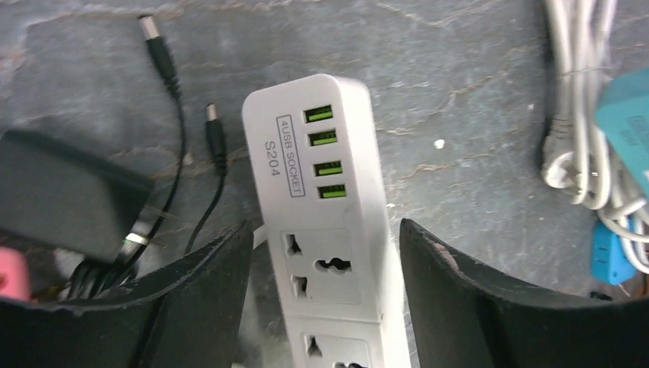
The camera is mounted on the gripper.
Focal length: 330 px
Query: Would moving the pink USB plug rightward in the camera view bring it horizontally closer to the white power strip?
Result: yes
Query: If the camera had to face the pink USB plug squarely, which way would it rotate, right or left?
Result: left
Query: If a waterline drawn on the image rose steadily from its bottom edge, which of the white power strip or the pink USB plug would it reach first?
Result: the pink USB plug
